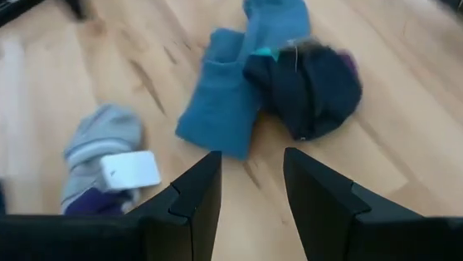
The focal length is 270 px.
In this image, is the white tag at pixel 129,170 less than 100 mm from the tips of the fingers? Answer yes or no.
no

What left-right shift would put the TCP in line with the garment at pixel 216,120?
left by 25 mm

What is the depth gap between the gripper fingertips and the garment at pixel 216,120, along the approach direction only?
about 125 mm

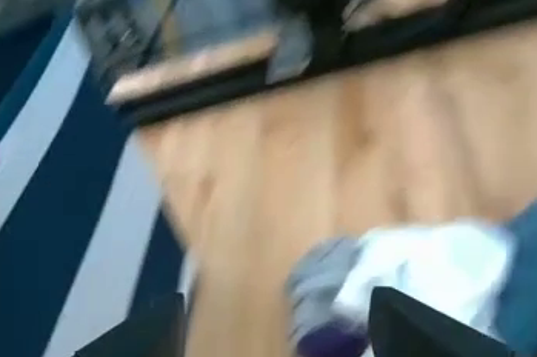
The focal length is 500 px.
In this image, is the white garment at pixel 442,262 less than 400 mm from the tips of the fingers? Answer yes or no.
yes

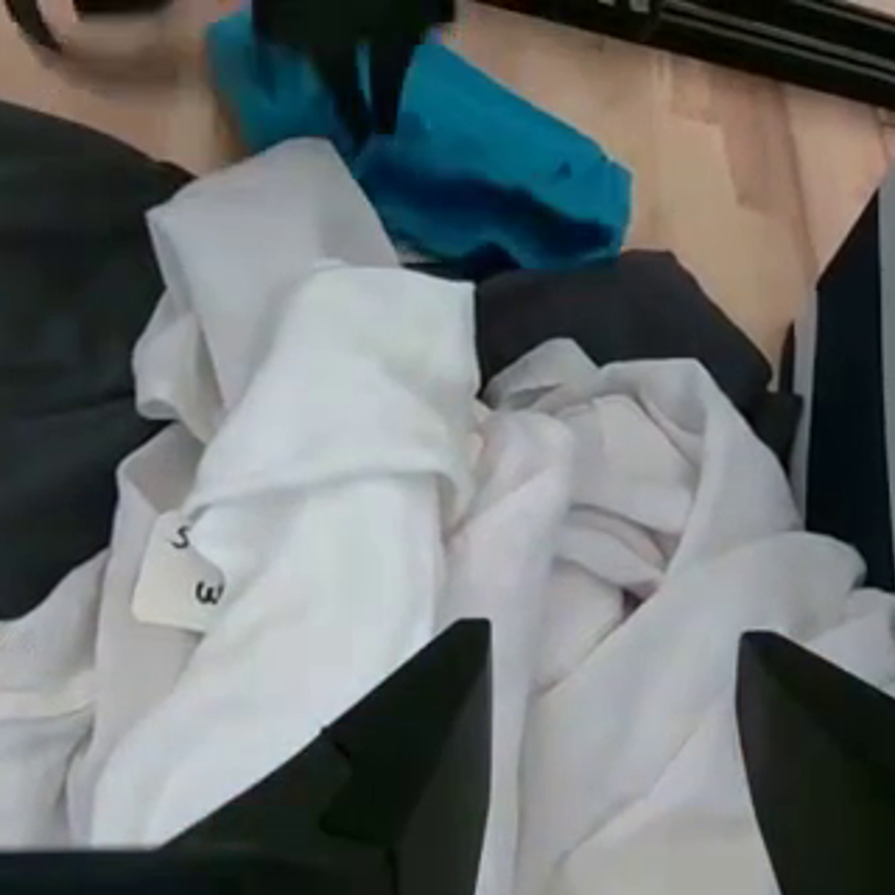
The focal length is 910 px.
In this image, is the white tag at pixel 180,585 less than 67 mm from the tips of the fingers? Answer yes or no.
no

